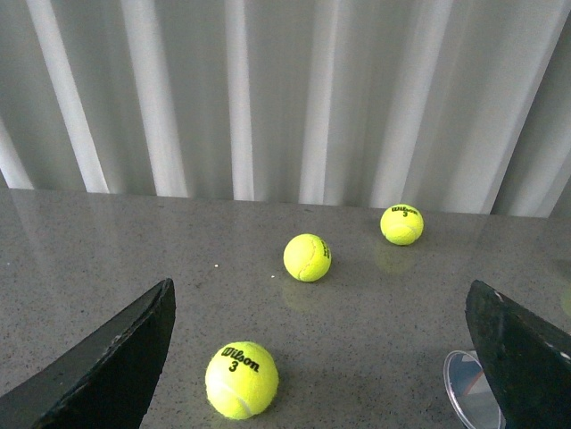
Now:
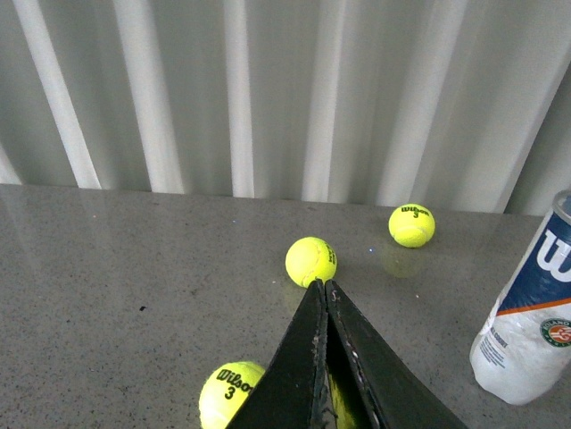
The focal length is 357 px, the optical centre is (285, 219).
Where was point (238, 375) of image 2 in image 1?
[241, 352]
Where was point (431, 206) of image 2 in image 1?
[421, 208]
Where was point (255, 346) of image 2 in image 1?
[256, 332]
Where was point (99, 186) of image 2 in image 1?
[107, 190]
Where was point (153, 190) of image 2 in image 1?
[158, 194]
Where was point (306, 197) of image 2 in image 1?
[303, 199]
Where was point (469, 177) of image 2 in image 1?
[457, 180]
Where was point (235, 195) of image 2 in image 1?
[236, 198]
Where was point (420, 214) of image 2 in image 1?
[409, 214]
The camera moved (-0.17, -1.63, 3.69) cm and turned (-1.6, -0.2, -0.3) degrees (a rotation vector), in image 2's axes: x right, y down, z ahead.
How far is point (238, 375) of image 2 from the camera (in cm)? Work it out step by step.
Match in image 1: (241, 352)
Lens distortion: small
With the camera's turn undone = (241, 352) rotated by (1.6, 0.2, 0.3) degrees = (242, 340)
Shift in y = 340 - 375 = -35 px
Pixels from centre = 340 - 219 = 121 px
Depth = (focal length * move down - pixels from centre * move ahead) / shift = (357 * (-1.63) - 121 * 3.69) / (-35) = (-581.91 - 446.49) / (-35) = -1028.4 / (-35) = 29.4 cm
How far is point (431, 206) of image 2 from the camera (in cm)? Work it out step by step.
Match in image 1: (421, 208)
Lens distortion: small
With the camera's turn undone = (421, 208) rotated by (1.6, 0.2, 0.3) degrees = (423, 199)
Shift in x = 423 - 431 = -8 px, too small to triangulate
Depth: about 69.6 cm
